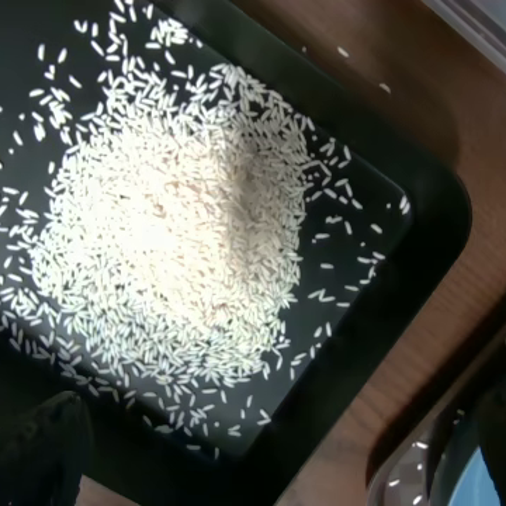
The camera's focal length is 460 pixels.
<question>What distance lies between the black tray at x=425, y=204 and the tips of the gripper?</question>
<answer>14.9 cm.</answer>
